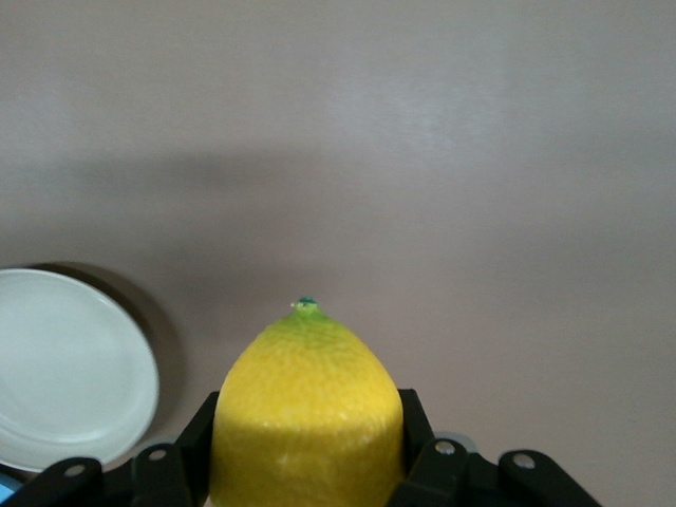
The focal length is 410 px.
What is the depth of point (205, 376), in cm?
37.3
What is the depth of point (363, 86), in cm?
31.8
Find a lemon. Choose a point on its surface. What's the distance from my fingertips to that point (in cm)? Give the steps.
Where the fingertips would meet: at (313, 404), depth ≈ 16.4 cm
Lemon: at (308, 417), depth ≈ 11.0 cm
Ahead = object depth - fingertip depth = 11.0 - 16.4 = -5.4 cm
Right of the fingertips ≈ 0.2 cm
Down from the fingertips ≈ -1.6 cm
Total distance = √(ahead² + right² + down²) = √((-5.4)² + 0.2² + (-1.6)²) = 5.6 cm
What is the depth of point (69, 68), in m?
0.307
